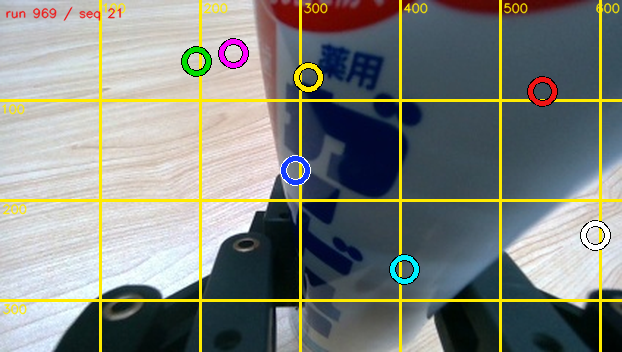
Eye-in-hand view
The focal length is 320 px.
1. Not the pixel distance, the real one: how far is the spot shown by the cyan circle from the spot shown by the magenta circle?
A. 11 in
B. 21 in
A
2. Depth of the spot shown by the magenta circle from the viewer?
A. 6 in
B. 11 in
B
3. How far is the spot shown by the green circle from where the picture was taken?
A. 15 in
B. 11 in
B
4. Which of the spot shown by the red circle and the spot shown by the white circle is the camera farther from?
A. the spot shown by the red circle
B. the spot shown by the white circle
B
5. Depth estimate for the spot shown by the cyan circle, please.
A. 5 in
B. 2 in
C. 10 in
B
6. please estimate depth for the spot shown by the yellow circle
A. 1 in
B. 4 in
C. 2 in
C
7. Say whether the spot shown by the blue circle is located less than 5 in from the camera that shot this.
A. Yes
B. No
A
